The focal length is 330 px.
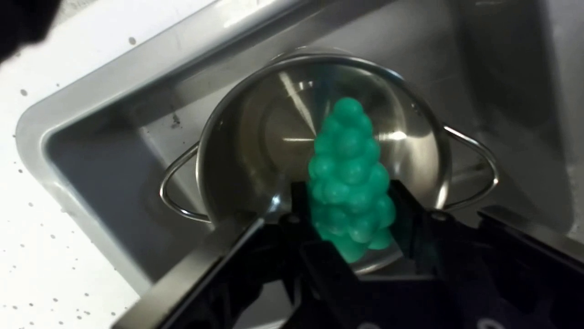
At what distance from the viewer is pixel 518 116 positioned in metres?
0.169

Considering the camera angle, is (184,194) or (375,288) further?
(184,194)

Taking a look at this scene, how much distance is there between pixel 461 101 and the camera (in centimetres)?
20.4

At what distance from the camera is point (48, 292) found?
0.224 metres

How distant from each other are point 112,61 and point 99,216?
92mm

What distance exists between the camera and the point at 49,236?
20.2 cm

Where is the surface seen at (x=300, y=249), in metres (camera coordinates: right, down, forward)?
(0.003, 0.025, 0.099)

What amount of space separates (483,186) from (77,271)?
27.6 centimetres

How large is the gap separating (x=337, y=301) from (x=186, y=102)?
180 millimetres

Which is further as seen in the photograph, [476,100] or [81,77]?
[476,100]

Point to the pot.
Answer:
(260, 136)

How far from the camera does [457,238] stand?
0.109 metres

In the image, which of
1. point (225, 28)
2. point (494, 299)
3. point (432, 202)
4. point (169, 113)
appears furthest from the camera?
point (169, 113)

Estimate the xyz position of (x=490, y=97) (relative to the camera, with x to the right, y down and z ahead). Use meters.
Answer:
(0.112, -0.038, 0.188)

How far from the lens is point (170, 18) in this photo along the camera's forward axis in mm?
143

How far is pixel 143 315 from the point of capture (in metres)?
0.081

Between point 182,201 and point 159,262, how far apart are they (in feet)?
0.160

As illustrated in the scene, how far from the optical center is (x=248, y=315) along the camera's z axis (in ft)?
0.771
